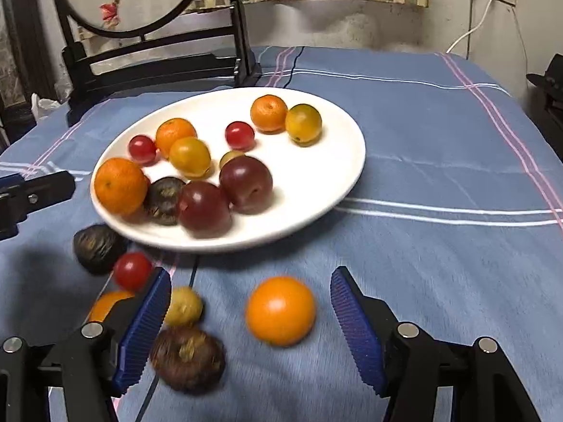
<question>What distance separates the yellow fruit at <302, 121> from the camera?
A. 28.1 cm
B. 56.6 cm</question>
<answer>A</answer>
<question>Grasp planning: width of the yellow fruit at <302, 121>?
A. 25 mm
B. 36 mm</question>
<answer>B</answer>
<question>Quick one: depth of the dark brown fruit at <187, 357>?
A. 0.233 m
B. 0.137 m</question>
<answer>B</answer>
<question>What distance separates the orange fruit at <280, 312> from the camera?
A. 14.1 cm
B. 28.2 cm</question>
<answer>A</answer>
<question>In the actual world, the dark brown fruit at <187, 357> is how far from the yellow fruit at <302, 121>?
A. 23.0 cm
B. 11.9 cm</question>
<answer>A</answer>
